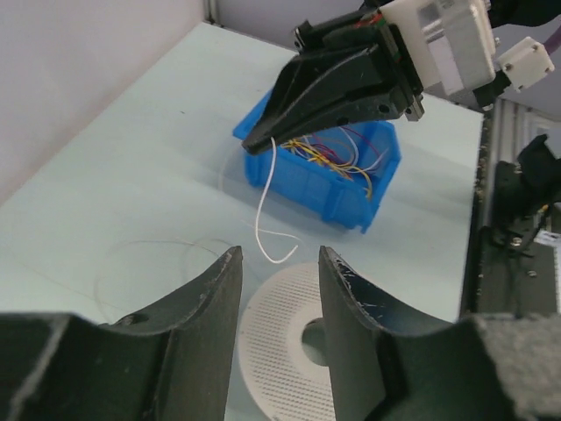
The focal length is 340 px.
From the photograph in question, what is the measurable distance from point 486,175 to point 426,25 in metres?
0.573

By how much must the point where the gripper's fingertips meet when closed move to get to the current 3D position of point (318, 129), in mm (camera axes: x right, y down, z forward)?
(28, -81, 110)

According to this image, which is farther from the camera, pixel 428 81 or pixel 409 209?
pixel 409 209

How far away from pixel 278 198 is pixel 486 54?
1.420 ft

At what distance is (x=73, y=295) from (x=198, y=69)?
20.50 inches

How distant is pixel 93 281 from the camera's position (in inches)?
18.71

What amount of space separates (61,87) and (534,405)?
69.7 centimetres

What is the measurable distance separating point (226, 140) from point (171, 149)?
3.97 inches

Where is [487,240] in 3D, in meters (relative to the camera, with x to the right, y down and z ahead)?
(0.340, 0.046, 0.566)

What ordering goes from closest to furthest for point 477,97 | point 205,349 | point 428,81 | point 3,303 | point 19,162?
point 205,349 → point 477,97 → point 428,81 → point 3,303 → point 19,162

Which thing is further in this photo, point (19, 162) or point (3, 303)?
point (19, 162)

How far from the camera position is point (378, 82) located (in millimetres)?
219

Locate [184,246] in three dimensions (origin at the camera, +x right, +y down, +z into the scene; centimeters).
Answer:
(-14.9, 5.1, 51.6)

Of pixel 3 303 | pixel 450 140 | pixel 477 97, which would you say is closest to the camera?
pixel 477 97

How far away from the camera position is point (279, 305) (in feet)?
1.360

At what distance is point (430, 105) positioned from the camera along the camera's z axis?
751mm

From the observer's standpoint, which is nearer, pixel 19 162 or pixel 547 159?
pixel 547 159

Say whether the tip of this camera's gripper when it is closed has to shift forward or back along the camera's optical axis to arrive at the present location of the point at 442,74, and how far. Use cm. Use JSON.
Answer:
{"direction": "forward", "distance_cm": 2.7}

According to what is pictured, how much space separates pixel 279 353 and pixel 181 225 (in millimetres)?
256

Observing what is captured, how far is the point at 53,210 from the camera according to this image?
0.529 m

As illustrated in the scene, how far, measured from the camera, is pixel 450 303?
506 millimetres

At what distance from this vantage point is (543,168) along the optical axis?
1.650ft

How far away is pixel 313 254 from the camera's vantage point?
53.0 centimetres

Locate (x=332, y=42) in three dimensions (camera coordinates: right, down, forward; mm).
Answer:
(33, -116, 232)

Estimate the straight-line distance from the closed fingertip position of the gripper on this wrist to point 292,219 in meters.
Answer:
0.411

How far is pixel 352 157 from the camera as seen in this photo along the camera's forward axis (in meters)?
0.605

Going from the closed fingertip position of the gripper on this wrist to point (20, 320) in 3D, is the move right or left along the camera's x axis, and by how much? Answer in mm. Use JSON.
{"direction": "left", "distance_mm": 25}
